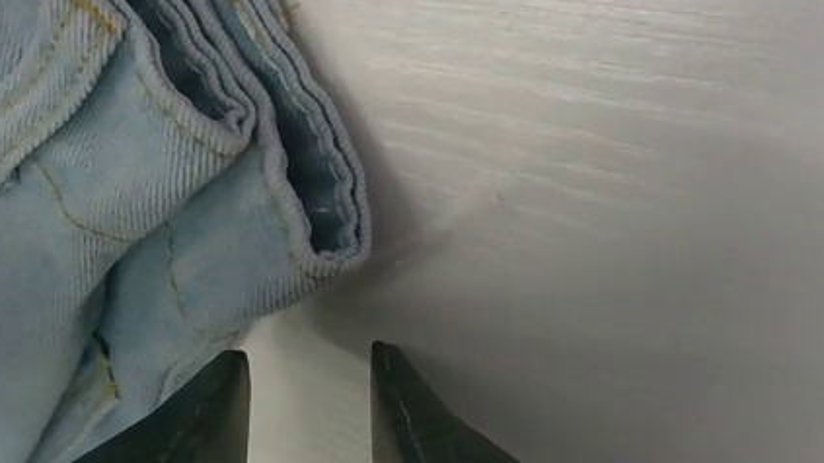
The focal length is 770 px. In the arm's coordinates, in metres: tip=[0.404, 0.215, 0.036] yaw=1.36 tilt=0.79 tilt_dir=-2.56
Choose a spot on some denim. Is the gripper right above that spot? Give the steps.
Denim: pixel (10, 74)
Spot straight below the gripper: (334, 350)
Error right in the image ≈ -0.050 m
Error up in the image ≈ 0.055 m
Image right, in the arm's axes = (cos(yaw), sin(yaw)) = (cos(1.36), sin(1.36)) = (0.209, 0.978)
Image up, in the arm's axes = (-sin(yaw), cos(yaw)) = (-0.978, 0.209)
Move = error right × image right + error up × image up = -0.050 × (0.209, 0.978) + 0.055 × (-0.978, 0.209) = (-0.064, -0.037) m
Target = tip + move = (0.404, 0.215) + (-0.064, -0.037) = (0.340, 0.178) m
Length of the move = √((-0.064)² + (-0.037)²) = 0.074 m
Lined up (within 0.02 m)? 0.074 ≥ 0.02, so no
